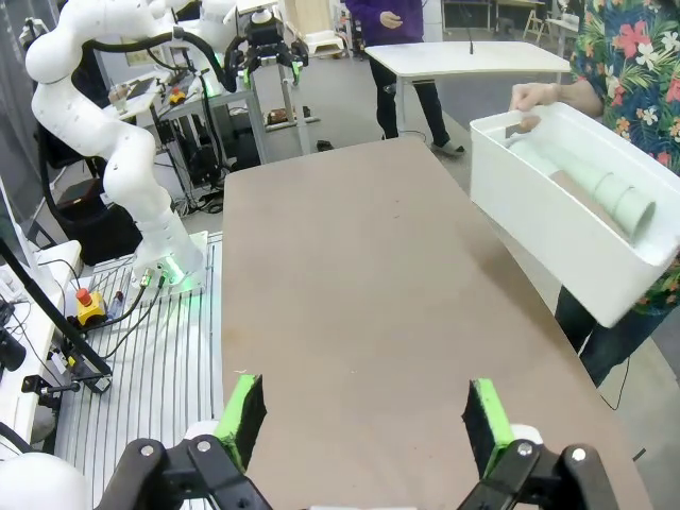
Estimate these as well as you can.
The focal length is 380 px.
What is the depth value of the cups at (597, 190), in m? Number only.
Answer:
0.501
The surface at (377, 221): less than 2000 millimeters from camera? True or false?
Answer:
true
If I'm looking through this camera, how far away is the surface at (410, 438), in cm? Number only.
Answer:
50.9
